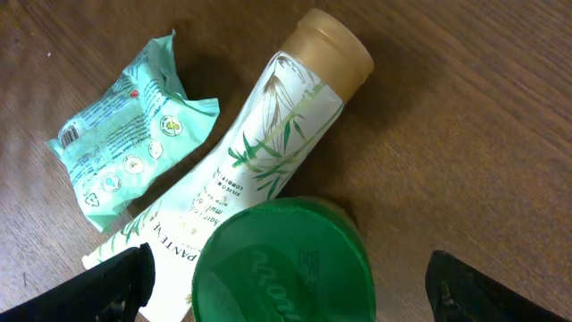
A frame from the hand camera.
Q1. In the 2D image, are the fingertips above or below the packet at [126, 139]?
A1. below

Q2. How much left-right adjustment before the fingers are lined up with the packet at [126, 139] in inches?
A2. 3.8 in left

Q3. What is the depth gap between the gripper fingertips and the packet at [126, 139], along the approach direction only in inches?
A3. ~3.8 in

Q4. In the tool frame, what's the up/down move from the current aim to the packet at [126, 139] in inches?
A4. 0.3 in up

